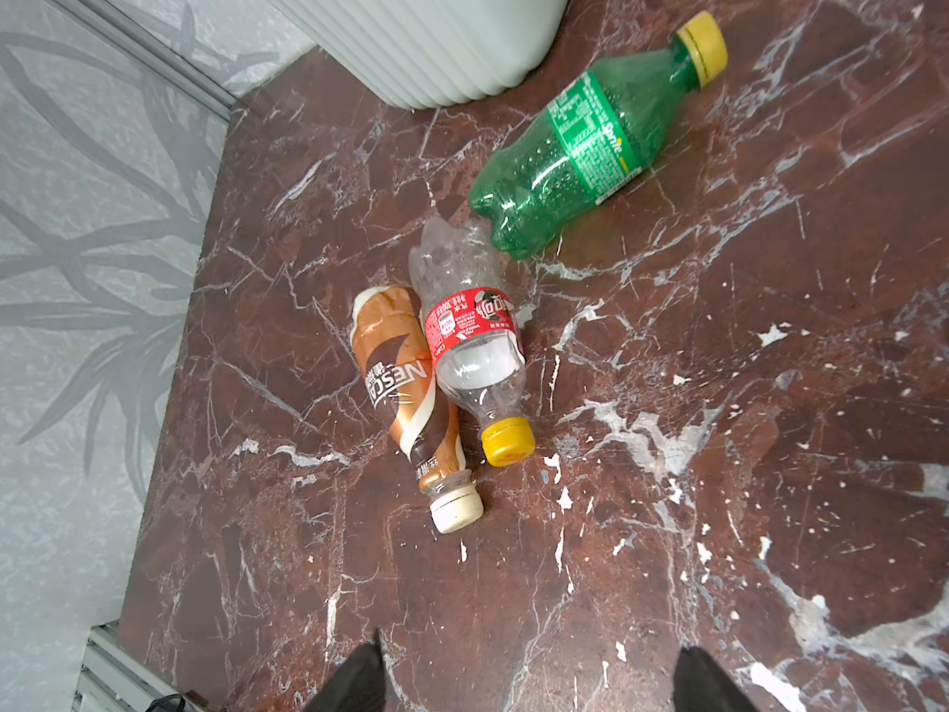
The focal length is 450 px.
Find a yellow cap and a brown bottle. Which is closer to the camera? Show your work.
Yellow cap: at (509, 438), depth ~ 25.7 cm
Brown bottle: at (388, 343), depth ~ 30.2 cm
Compare the depths: 25.7 < 30.2
Closer: yellow cap
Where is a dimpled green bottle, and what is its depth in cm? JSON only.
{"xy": [595, 138], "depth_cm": 25.1}
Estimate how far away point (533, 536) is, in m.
0.29
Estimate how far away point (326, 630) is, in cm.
36.6
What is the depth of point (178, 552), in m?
0.51
